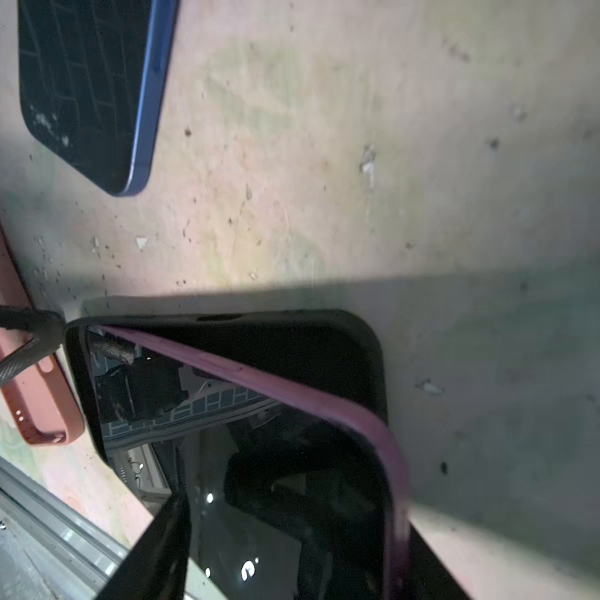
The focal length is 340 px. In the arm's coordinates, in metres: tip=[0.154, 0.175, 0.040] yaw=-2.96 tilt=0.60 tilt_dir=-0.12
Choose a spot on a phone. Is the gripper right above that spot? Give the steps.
Phone: at (92, 46)
Where the gripper would land: (313, 446)
Error right in the image ≈ -0.078 m
Error up in the image ≈ 0.122 m
Image right, in the arm's axes = (cos(yaw), sin(yaw)) = (cos(-2.96), sin(-2.96)) = (-0.984, -0.181)
Image up, in the arm's axes = (-sin(yaw), cos(yaw)) = (0.181, -0.984)
Move = error right × image right + error up × image up = -0.078 × (-0.984, -0.181) + 0.122 × (0.181, -0.984) = (0.099, -0.106) m
New position = tip + move = (0.154, 0.175) + (0.099, -0.106) = (0.253, 0.069) m
Length of the move = √(0.099² + (-0.106)²) = 0.145 m
Lined up (within 0.02 m)? 0.145 ≥ 0.02, so no
